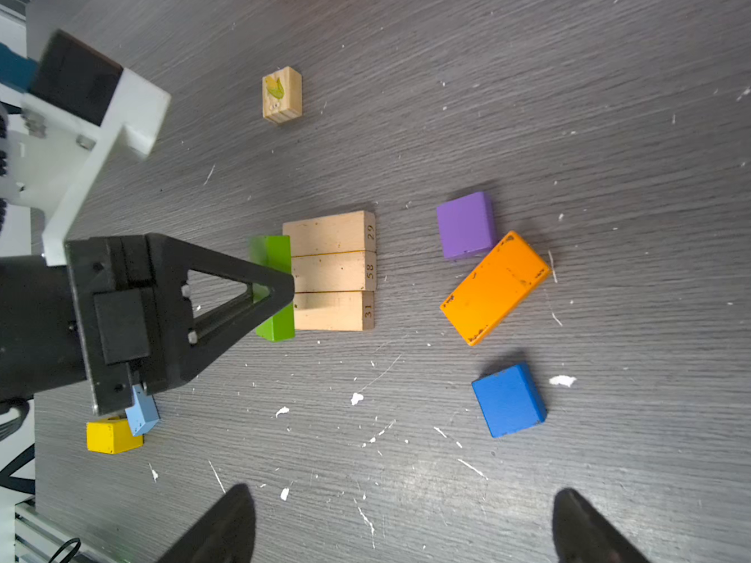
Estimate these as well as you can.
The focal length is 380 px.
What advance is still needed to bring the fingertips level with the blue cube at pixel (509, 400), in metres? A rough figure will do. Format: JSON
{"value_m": 0.09}
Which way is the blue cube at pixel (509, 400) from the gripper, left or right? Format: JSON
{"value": "right"}
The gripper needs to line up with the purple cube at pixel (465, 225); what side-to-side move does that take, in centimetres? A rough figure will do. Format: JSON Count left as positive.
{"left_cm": -4}
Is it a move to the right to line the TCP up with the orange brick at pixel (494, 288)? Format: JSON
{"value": true}
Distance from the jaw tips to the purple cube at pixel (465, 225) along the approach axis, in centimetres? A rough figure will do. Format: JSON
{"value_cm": 14}
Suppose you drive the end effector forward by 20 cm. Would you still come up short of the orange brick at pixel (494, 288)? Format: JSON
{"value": false}
